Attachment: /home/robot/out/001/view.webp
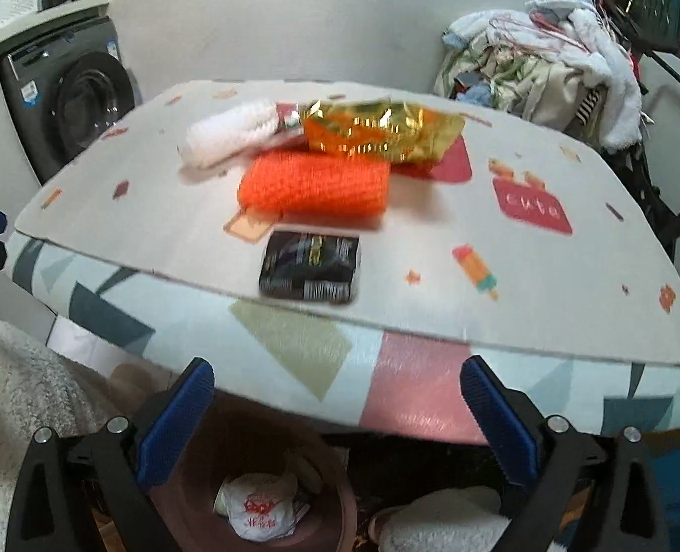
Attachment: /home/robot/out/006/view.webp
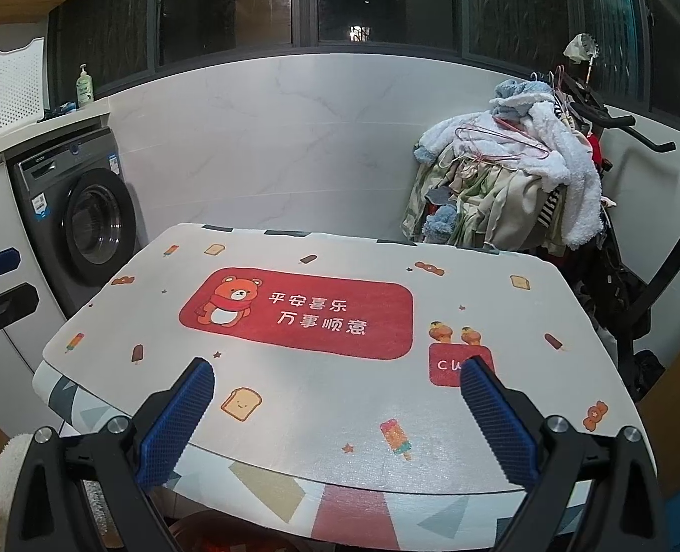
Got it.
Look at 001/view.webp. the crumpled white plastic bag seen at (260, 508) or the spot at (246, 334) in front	the spot at (246, 334)
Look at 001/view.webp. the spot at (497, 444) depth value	76mm
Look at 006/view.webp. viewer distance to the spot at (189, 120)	1069mm
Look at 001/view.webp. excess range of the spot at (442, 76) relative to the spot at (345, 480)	697mm
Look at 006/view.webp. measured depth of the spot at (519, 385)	342mm
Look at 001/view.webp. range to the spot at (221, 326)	194mm
